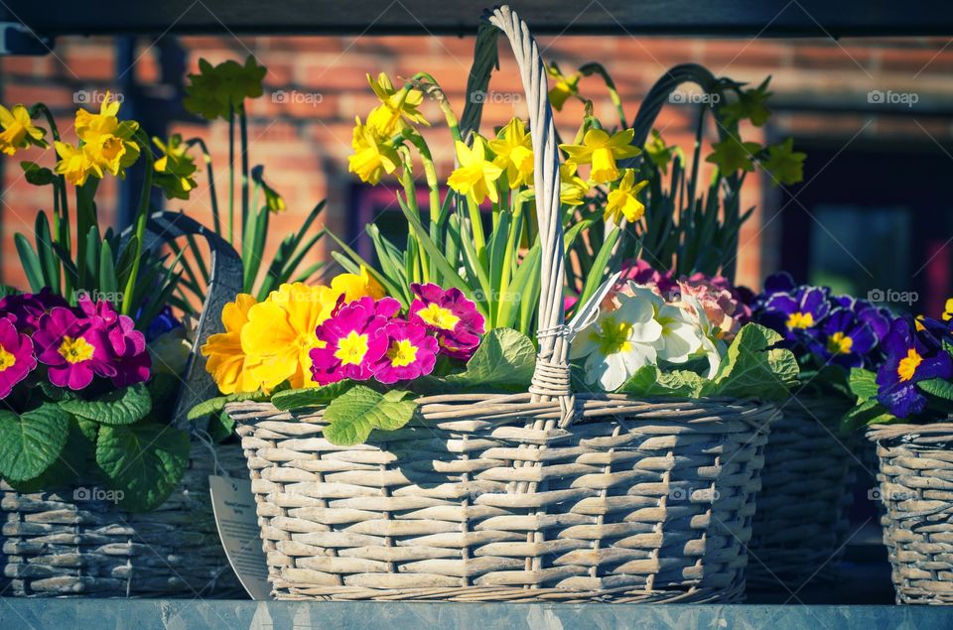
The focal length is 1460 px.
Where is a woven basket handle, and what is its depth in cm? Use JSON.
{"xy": [211, 306], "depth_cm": 85.9}
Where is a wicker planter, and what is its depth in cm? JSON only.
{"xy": [802, 496], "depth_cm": 94.1}
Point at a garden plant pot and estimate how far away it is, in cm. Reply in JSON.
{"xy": [514, 468], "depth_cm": 75.6}
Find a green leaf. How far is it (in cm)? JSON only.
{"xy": [754, 367], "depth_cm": 79.0}
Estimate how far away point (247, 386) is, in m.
0.803
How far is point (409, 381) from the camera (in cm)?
78.0
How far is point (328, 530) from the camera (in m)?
0.781
